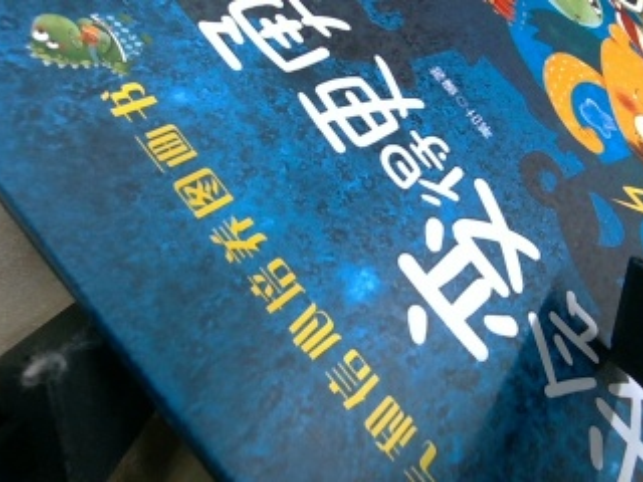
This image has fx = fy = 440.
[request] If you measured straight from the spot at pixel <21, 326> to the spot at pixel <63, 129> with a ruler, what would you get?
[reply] Roughly 47 millimeters.
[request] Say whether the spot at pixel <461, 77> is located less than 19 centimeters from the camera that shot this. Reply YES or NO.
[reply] YES
